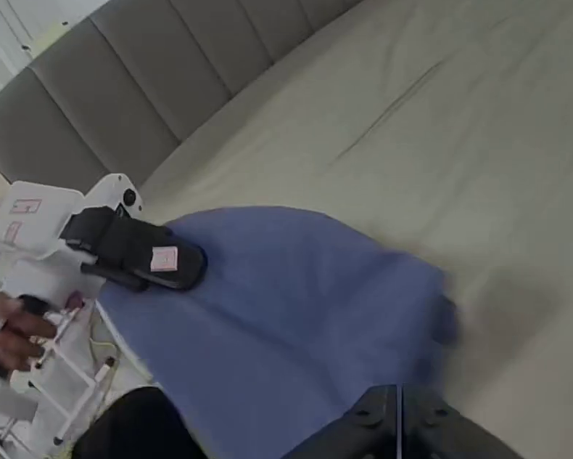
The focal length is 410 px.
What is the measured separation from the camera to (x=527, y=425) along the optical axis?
0.185 meters

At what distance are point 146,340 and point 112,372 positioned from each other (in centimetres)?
123.8

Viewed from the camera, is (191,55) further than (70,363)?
No

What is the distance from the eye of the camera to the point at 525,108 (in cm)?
35.6

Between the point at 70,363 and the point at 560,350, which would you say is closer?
the point at 560,350

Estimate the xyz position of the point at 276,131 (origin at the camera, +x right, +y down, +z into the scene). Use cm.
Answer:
(-1.9, -15.4, 64.3)

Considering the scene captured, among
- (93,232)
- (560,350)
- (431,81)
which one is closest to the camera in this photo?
(560,350)

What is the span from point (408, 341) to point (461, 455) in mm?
184

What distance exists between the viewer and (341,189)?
1.424 ft

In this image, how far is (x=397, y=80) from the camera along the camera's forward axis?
54.9 cm

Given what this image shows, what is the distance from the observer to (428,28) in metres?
0.641

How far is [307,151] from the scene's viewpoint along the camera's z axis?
1.761ft

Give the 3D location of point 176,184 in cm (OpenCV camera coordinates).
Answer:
(-20.1, -7.9, 73.6)

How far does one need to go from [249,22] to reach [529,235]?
88.7 centimetres

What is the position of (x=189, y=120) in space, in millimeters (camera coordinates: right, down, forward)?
(-225, -238, 905)

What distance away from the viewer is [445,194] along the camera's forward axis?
342 millimetres

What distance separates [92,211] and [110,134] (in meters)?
0.562

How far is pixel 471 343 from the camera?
0.240 m

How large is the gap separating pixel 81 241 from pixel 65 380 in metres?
1.503

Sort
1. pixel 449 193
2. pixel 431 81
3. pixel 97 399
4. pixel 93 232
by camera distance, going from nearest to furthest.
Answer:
pixel 93 232 → pixel 449 193 → pixel 431 81 → pixel 97 399

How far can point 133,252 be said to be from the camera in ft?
0.996

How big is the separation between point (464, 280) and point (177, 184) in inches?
22.48

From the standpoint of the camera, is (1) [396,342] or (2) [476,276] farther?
(2) [476,276]
